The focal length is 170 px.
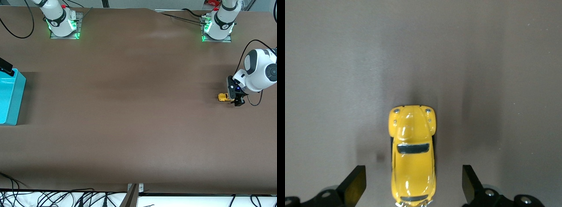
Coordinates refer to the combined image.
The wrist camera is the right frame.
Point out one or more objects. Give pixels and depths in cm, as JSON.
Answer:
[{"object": "car", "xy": [413, 155], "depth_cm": 15.2}]

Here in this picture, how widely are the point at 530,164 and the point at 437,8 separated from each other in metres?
0.209

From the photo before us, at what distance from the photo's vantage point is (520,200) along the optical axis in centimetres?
9.5

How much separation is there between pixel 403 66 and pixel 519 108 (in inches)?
5.54

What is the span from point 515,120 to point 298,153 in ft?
0.782

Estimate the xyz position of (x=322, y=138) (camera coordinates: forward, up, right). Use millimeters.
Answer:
(173, -34, -106)

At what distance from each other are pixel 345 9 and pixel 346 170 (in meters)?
0.167

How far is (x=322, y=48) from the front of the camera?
6.58 inches

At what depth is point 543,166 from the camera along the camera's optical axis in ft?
0.660

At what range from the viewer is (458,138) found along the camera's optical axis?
18.8 centimetres

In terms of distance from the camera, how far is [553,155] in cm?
20.2

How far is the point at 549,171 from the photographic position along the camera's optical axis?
7.97 inches

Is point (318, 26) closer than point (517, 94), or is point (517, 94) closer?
point (318, 26)

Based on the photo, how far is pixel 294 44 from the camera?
0.164 m

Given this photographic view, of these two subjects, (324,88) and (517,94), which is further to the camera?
(517,94)

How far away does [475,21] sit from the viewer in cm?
18.1

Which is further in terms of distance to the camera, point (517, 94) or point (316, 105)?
point (517, 94)

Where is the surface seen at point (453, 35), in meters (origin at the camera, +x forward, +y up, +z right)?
(0.180, 0.076, 0.031)
